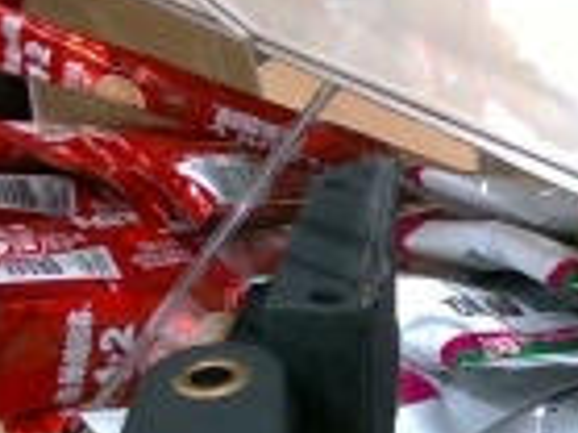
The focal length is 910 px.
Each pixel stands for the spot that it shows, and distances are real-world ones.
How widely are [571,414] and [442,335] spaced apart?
0.98 inches

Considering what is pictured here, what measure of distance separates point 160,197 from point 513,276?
0.246 ft

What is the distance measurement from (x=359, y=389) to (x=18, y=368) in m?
0.122

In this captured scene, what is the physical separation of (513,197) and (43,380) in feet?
0.320

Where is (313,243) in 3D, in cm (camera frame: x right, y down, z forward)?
(0.3, 0.3, 8.7)

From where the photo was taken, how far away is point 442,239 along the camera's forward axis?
0.180 meters

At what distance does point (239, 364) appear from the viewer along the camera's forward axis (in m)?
0.074

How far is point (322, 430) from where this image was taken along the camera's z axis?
0.076 meters

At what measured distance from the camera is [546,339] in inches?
5.73

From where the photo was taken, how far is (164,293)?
19.3 centimetres

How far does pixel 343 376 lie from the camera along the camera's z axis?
0.075 meters

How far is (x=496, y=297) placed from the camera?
158mm

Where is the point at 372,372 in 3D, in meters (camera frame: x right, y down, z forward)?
(0.007, 0.013, 0.076)

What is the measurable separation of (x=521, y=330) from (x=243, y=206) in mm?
70

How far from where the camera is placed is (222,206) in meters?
0.190

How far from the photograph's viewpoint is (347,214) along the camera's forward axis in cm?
9.2

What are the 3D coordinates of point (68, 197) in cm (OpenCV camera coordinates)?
(-5.1, -0.5, 22.8)
